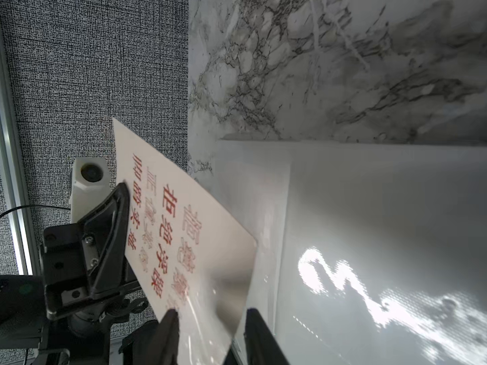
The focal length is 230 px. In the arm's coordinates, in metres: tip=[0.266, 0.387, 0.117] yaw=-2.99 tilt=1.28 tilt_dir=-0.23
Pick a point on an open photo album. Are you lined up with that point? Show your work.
Open photo album: pixel (387, 244)
Spot straight below the gripper: (218, 323)
Offset right in the image ≈ 0.008 m
Offset up in the image ≈ 0.027 m
Image right, in the arm's axes = (cos(yaw), sin(yaw)) = (cos(-2.99), sin(-2.99)) = (-0.989, -0.151)
Image up, in the arm's axes = (-sin(yaw), cos(yaw)) = (0.151, -0.989)
Move = offset right × image right + offset up × image up = 0.008 × (-0.989, -0.151) + 0.027 × (0.151, -0.989) = (-0.004, -0.028) m
Goal = tip + move = (0.266, 0.387) + (-0.004, -0.028) = (0.262, 0.359) m
Distance to move = √((-0.004)² + (-0.028)²) = 0.028 m
Lined up (within 0.02 m)? 0.028 ≥ 0.02, so no
